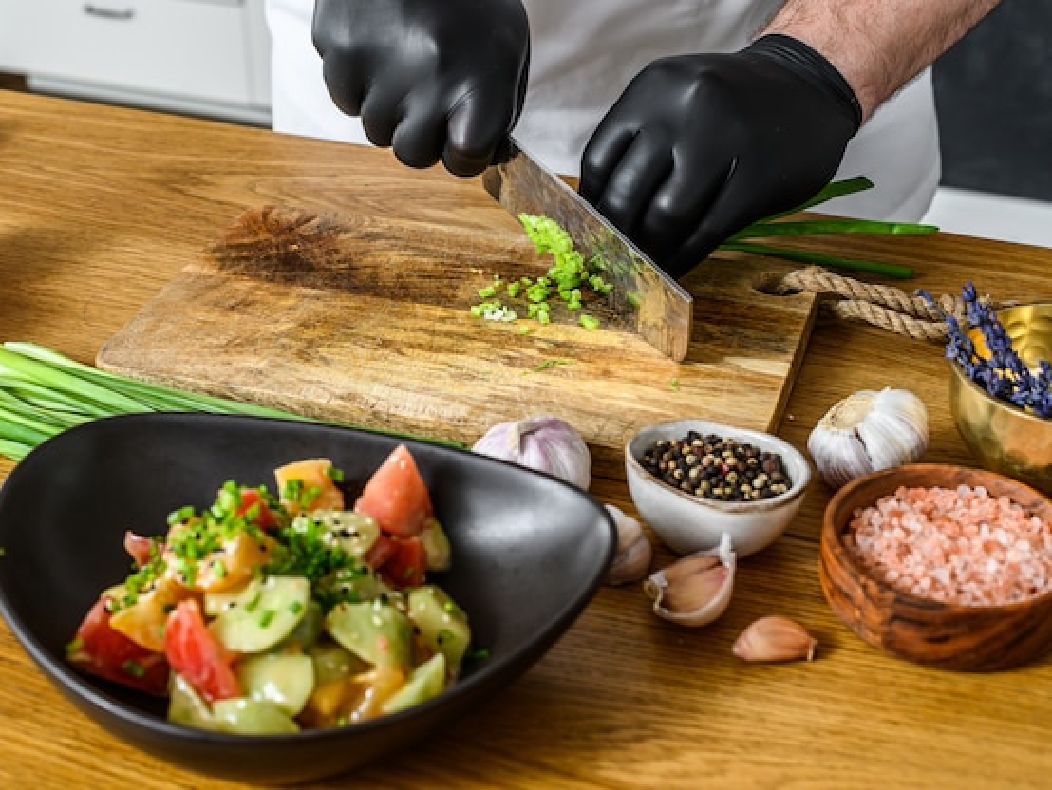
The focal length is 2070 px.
> Tell me how wide the spring onion bunch at (x=823, y=228) is. Give it in centimeters. Number only.
4.1
> How wide is the white ceramic bowl at (x=713, y=513), for grasping purposes in centimeters? Number only.
7.3
> Would a 4 centimeters slot accommodate the black glove at (x=718, y=145) widthwise? True or false?
False.
